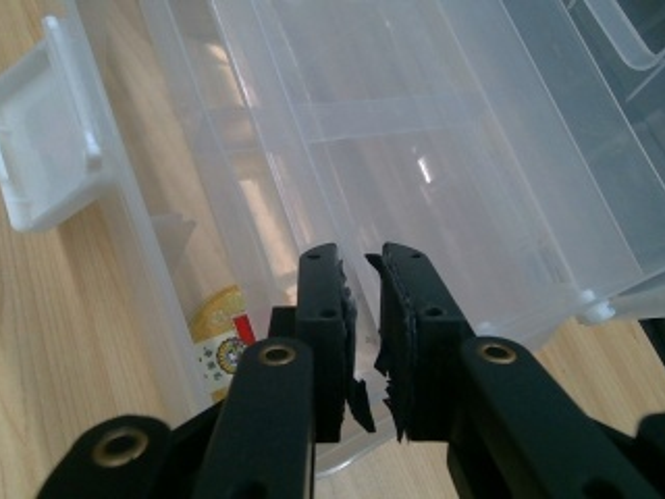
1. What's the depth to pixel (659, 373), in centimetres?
about 41.9 cm
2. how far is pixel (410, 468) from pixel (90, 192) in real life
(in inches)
about 9.1 in
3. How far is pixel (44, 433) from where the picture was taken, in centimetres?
about 19.7 cm
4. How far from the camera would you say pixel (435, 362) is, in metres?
about 0.079 m
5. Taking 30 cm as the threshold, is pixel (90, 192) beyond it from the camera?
no
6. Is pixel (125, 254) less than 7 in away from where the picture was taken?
no
